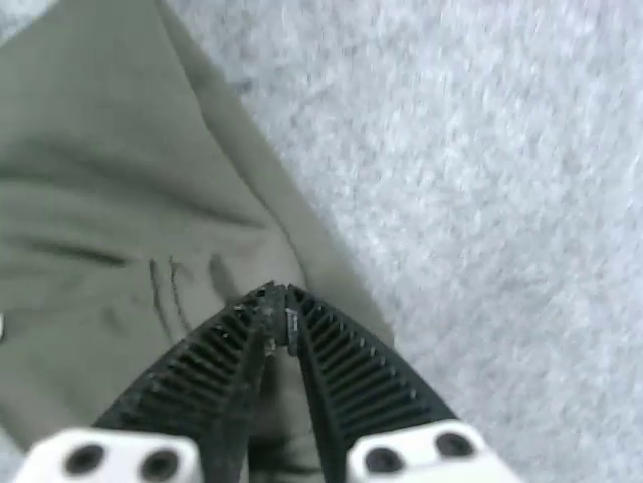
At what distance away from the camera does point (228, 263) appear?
157mm

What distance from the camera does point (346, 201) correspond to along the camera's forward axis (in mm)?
173

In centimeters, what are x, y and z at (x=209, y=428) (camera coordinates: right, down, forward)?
(-1.9, 3.4, 8.1)

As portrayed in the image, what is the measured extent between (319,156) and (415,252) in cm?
5.5

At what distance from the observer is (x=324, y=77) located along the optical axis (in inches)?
6.26

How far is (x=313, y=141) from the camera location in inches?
6.49

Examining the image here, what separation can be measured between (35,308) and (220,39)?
10.9cm

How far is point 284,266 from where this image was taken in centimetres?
15.8

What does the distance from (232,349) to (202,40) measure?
10.3 centimetres

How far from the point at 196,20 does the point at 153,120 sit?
38 mm

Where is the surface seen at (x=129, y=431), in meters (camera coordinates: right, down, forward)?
(-0.032, 0.034, 0.079)

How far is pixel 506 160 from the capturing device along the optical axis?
0.579ft

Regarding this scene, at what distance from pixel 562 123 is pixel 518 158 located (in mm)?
21

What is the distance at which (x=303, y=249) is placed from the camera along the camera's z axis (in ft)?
0.530

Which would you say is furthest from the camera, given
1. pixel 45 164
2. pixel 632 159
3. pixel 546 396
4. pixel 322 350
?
pixel 546 396

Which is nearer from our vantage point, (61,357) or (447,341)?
(61,357)

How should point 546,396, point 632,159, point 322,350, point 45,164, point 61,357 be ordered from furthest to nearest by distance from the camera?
1. point 546,396
2. point 632,159
3. point 61,357
4. point 45,164
5. point 322,350

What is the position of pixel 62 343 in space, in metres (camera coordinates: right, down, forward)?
(-0.087, 0.037, 0.158)

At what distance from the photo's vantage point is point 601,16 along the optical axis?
0.166m

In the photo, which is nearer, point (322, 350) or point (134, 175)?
point (322, 350)

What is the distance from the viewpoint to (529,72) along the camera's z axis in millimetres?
168

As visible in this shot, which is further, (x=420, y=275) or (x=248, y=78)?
(x=420, y=275)

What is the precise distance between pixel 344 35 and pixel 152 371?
12.2 centimetres
